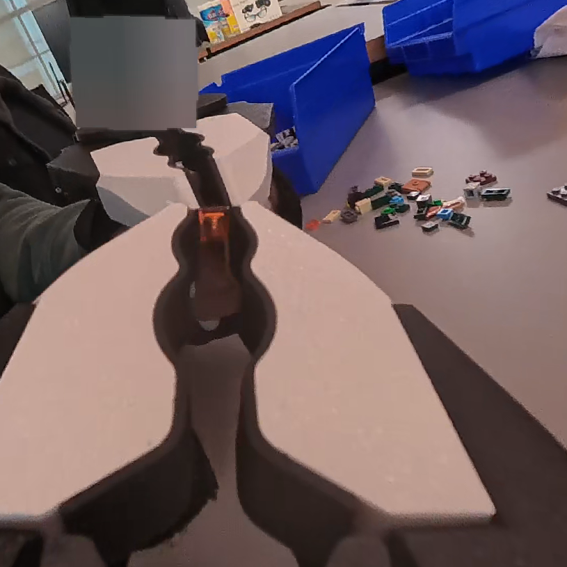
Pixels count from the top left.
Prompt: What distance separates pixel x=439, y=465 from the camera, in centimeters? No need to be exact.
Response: 7 centimeters or so.

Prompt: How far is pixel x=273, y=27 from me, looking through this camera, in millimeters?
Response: Looks like 2871 millimeters.

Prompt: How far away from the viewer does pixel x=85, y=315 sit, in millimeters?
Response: About 90 millimeters.

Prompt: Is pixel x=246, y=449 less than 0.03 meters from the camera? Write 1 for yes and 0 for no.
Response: 0

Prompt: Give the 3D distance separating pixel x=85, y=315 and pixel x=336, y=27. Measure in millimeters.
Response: Around 1329 millimeters, point to point.

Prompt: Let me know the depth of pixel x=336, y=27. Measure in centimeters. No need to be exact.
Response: The camera is 127 centimeters from pixel x=336, y=27.

